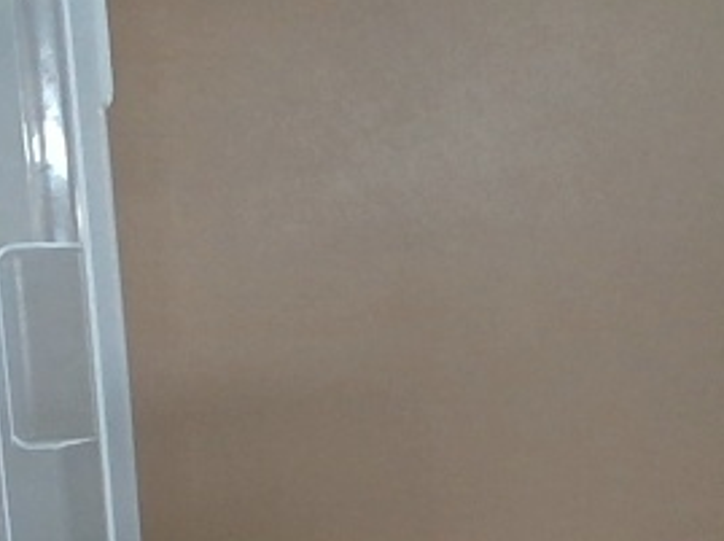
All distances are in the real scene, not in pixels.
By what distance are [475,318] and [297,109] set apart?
156 mm

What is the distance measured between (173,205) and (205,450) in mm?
143

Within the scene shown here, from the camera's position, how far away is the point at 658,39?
61.8 centimetres

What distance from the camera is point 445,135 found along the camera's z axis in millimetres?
610

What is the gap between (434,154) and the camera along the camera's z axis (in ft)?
1.999

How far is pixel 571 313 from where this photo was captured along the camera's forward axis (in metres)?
0.616

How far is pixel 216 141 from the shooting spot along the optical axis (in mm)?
600

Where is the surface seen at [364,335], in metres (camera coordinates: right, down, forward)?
(0.000, 0.038, 0.607)

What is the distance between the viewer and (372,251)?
60.7 cm

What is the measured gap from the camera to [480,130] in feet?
2.005

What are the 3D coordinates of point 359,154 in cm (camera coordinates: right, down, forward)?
(-0.3, -6.4, 60.6)

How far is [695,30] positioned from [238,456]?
34.8 centimetres

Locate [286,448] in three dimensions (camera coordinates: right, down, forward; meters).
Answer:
(-0.045, 0.104, 0.604)

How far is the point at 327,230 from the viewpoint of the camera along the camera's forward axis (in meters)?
0.605

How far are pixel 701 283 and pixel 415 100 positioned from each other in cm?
19.3

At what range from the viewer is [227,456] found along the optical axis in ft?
1.971

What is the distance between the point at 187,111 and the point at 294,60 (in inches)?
2.61

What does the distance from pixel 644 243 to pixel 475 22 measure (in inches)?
6.14
